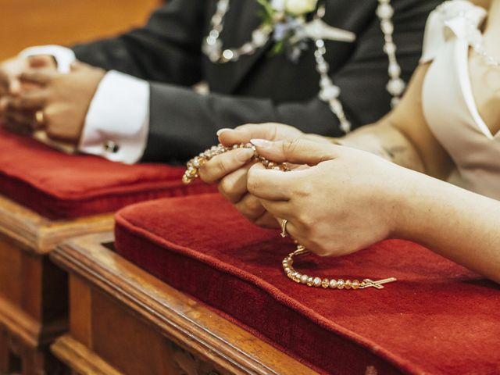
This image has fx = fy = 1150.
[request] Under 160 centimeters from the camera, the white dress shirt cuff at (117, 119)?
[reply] yes
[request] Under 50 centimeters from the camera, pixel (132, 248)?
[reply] no
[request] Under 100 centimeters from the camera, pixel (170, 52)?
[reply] no
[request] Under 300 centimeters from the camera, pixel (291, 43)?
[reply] yes
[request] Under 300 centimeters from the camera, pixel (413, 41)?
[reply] yes
